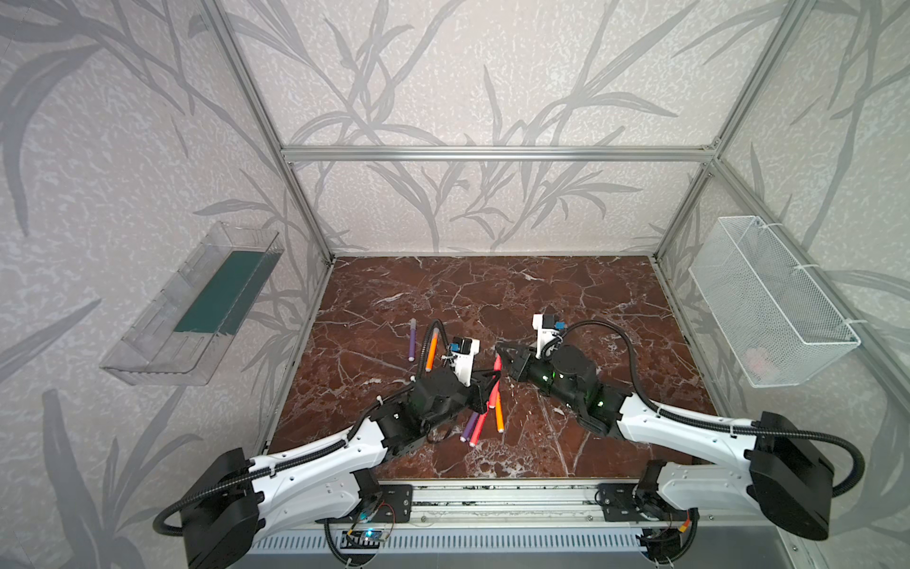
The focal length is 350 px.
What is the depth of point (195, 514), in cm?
43.8
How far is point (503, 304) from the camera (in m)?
1.103
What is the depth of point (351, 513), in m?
0.636
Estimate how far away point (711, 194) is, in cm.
102.7
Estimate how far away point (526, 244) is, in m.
1.254
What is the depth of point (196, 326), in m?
0.648
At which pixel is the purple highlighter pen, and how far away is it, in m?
(412, 353), 0.977 m
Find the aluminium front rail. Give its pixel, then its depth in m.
(435, 504), 0.764 m
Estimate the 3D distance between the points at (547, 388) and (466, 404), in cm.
15.9
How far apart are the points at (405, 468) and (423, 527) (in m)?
0.126
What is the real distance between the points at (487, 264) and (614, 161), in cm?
50.4
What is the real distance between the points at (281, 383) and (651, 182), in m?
1.243
